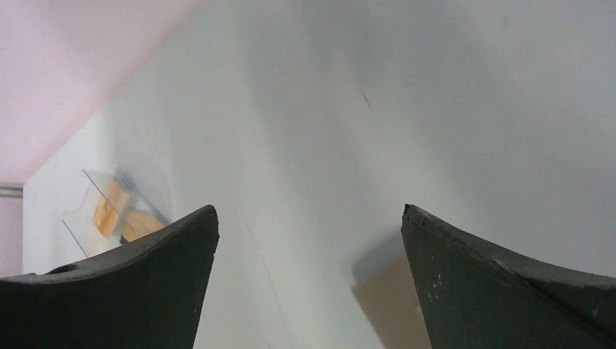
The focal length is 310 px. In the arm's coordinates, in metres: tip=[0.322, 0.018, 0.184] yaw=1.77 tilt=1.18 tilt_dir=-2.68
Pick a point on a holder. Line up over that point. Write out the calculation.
Holder: pixel (388, 305)
Where the gripper would land: (407, 228)
Gap right in the picture ≈ -0.020 m
Gap up in the picture ≈ -0.070 m
Picture right, in the arm's axes = (cos(yaw), sin(yaw)) = (cos(1.77), sin(1.77)) = (-0.198, 0.980)
Picture up, in the arm's axes = (-sin(yaw), cos(yaw)) = (-0.980, -0.198)
Move = gap right · picture right + gap up · picture up = -0.020 · (-0.198, 0.980) + (-0.070) · (-0.980, -0.198) = (0.073, -0.006) m
Target = tip + move = (0.322, 0.018) + (0.073, -0.006) = (0.395, 0.012) m
Length of the move = √(0.073² + (-0.006)²) = 0.073 m
Already lined up (within 0.02 m)? 0.073 ≥ 0.02, so no
